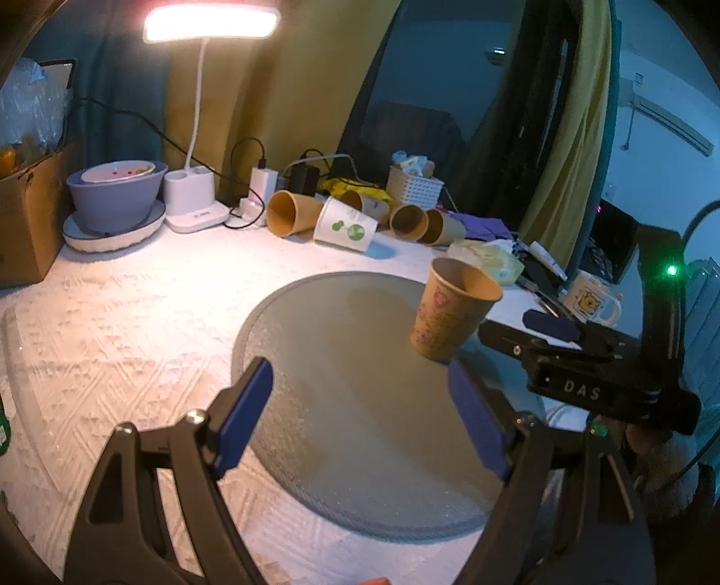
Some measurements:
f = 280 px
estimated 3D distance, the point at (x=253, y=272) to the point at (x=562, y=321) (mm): 322
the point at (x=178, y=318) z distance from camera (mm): 210
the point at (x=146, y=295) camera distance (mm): 214
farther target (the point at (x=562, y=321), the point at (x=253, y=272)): point at (x=253, y=272)
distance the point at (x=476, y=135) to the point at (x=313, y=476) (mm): 1200
